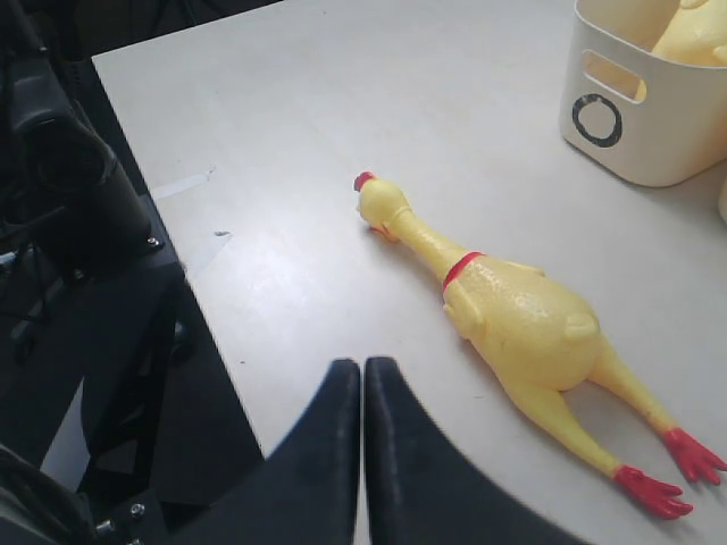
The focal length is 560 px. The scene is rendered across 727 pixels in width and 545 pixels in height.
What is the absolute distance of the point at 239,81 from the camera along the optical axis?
30.79 inches

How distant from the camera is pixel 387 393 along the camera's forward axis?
98 mm

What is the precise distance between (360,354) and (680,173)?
0.366m

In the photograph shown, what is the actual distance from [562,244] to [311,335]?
0.827ft

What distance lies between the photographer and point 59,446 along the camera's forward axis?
0.433 m

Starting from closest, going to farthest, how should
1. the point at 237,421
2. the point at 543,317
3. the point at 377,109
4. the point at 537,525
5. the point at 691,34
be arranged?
the point at 537,525 → the point at 543,317 → the point at 237,421 → the point at 691,34 → the point at 377,109

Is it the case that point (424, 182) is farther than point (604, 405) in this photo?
Yes

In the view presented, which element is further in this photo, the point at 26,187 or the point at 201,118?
the point at 201,118

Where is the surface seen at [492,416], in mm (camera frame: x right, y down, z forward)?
(99, 126, 424)

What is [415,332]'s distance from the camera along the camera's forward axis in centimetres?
47.9

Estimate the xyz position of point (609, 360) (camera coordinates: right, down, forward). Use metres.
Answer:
(0.185, 0.083, 0.421)

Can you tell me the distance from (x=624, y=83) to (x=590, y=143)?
0.072 meters

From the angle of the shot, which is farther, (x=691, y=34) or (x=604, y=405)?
(x=691, y=34)

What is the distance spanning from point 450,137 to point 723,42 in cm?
27.5

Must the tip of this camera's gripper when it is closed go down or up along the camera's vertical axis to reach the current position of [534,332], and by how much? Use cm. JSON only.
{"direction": "down", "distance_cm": 2.6}

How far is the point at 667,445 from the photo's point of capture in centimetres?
39.8

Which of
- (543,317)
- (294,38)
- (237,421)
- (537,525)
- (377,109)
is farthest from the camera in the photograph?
(294,38)

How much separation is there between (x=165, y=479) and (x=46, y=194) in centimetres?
28.1

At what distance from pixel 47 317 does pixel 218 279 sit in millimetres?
151

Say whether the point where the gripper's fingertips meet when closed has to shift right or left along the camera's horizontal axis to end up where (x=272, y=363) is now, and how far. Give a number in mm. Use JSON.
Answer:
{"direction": "left", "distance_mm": 75}

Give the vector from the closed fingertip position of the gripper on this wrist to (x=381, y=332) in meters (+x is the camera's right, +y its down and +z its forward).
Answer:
(0.017, 0.039, 0.362)

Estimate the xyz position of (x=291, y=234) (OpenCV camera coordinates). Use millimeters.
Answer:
(-72, -15, 571)

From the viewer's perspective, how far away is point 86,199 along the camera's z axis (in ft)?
1.530

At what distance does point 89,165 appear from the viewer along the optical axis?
1.458 feet

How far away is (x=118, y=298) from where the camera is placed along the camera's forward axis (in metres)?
0.516

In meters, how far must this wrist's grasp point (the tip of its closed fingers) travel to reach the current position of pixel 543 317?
0.304

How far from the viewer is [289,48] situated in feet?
2.735
